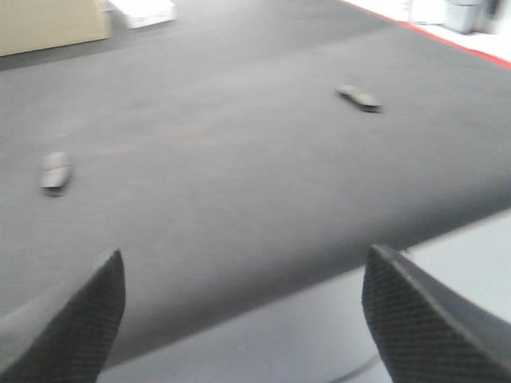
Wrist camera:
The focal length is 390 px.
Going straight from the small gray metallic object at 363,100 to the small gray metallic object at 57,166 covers 0.542m.
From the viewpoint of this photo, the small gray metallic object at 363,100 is 0.733m away.
